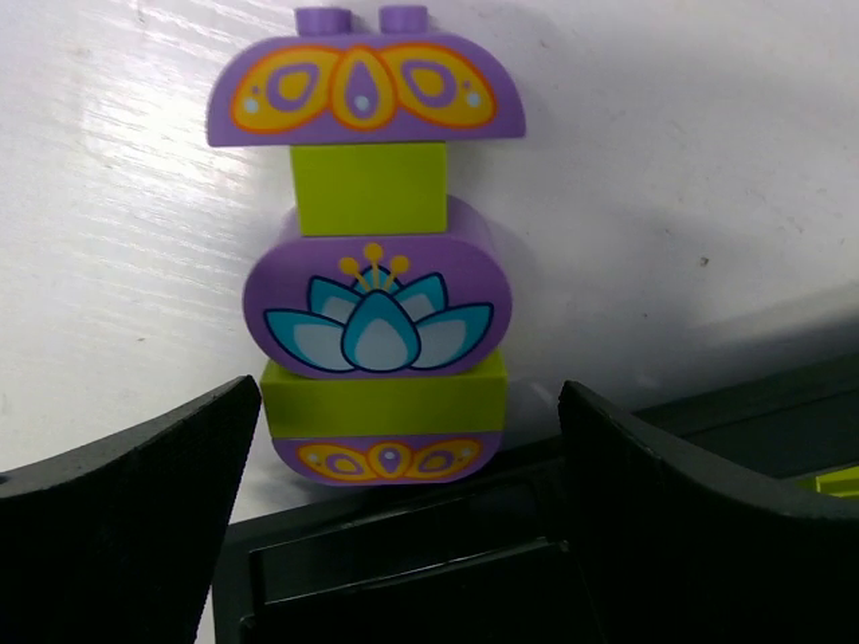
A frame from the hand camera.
**how far between the yellow-green lego at pixel (463, 403) and the block at pixel (377, 188)
Use a full sentence.**
The yellow-green lego at pixel (463, 403) and the block at pixel (377, 188) sit about 2.3 inches from each other.

**I'd like the real length of the block at pixel (377, 188), please. Use a full sentence.**
The longest visible dimension of the block at pixel (377, 188) is 1.2 inches.

**So how far away from us is the block at pixel (377, 188) in this picture? Use a full sentence.**
In camera coordinates, the block at pixel (377, 188) has a depth of 4.3 inches.

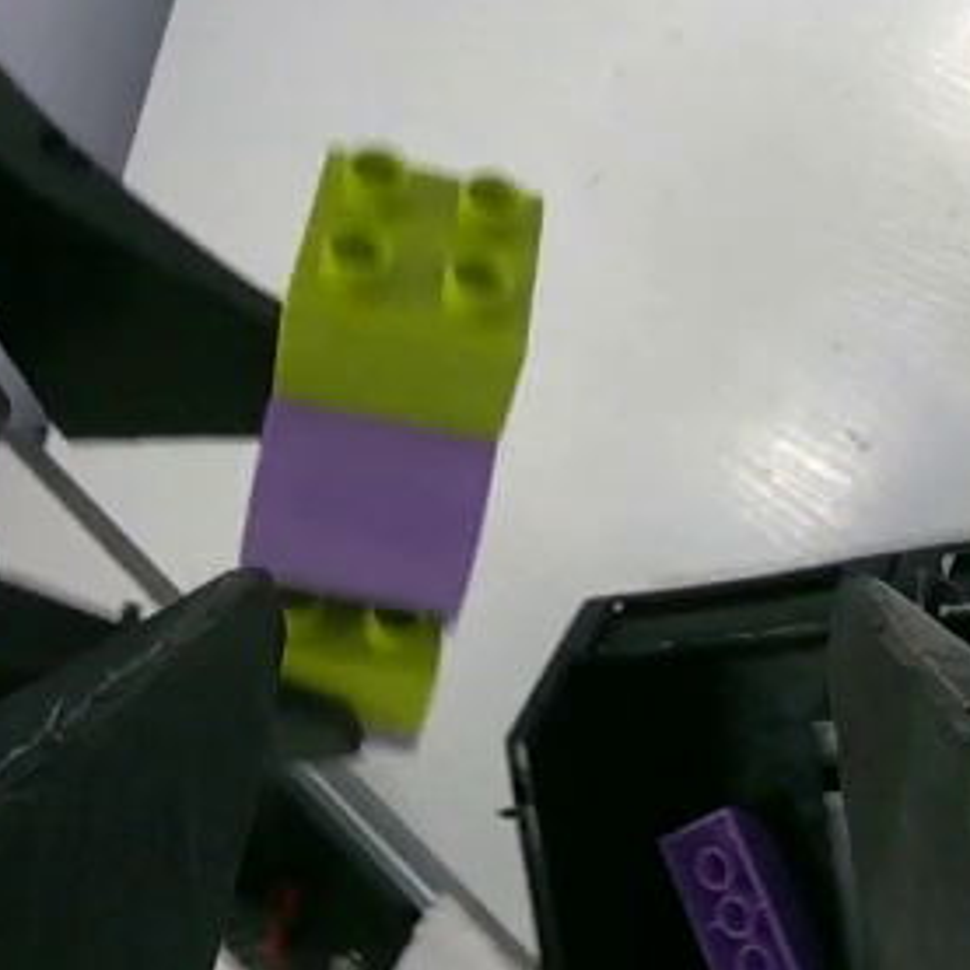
**how far between the yellow-green lego at pixel (411, 285) and the block at pixel (754, 933)
Use a full sentence.**
The yellow-green lego at pixel (411, 285) and the block at pixel (754, 933) sit about 12.7 inches from each other.

**So how far away from us is the block at pixel (754, 933) in this picture? Use a full sentence.**
In camera coordinates, the block at pixel (754, 933) has a depth of 17.2 inches.

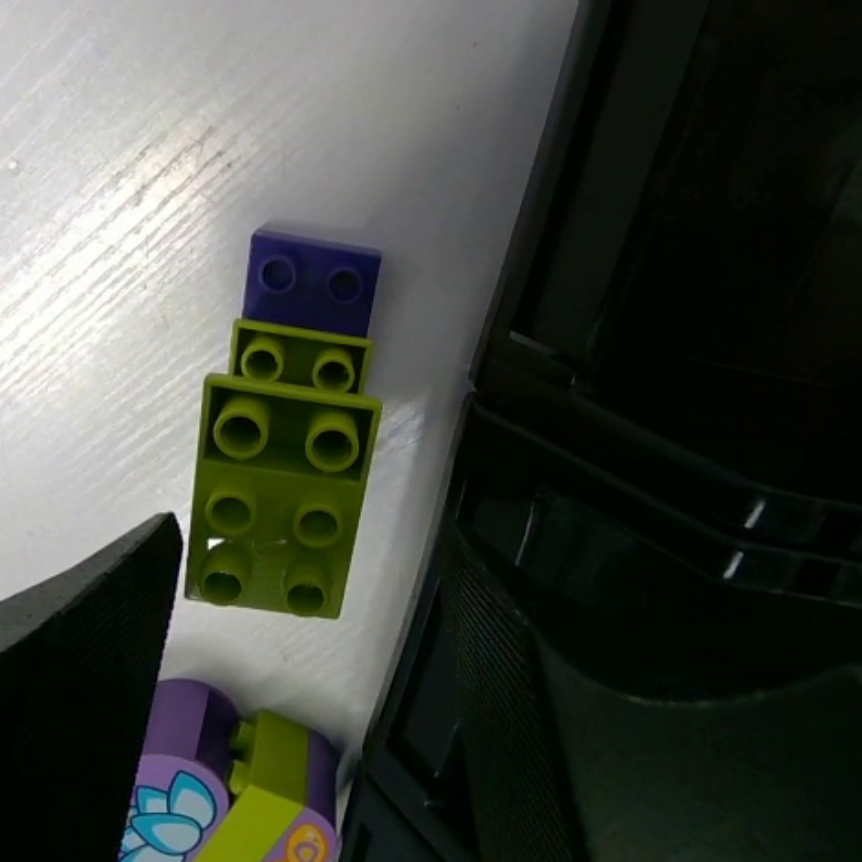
**So how far away from us is the multicoloured block at pixel (286, 449) in this picture? Use a full sentence.**
In camera coordinates, the multicoloured block at pixel (286, 449) has a depth of 5.2 inches.

